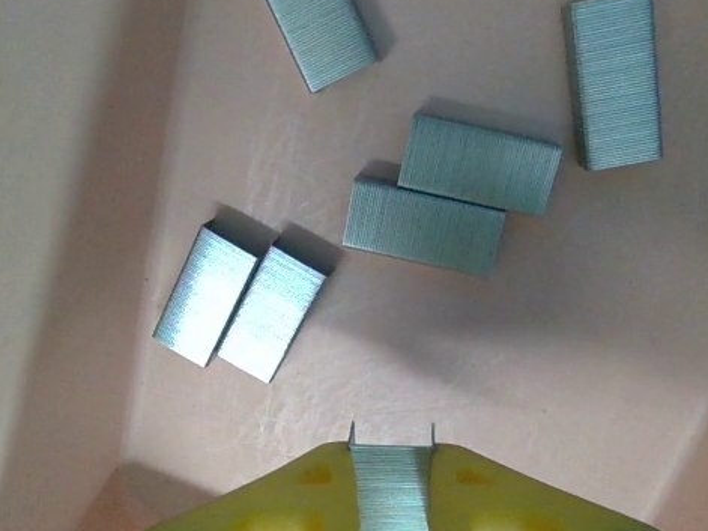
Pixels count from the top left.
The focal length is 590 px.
Question: Depth check: is the seventh strip @ [393, 510] in front of the pink tray @ [552, 345] from the camera's point of view?
Answer: Yes.

Question: How far back from the lens is the spot at [376, 60]? Answer in a sentence.
Answer: In camera coordinates, the spot at [376, 60] has a depth of 4 in.

Question: Looking at this photo, what's the depth of the spot at [358, 164]? Answer in a sentence.
Answer: The distance between the lens and the spot at [358, 164] is 4 in.

Question: Which sits in front relative to the camera, the spot at [546, 259] or the spot at [561, 527]? Answer in a sentence.
Answer: Of the spot at [546, 259] and the spot at [561, 527], the shallower in depth is the spot at [561, 527].

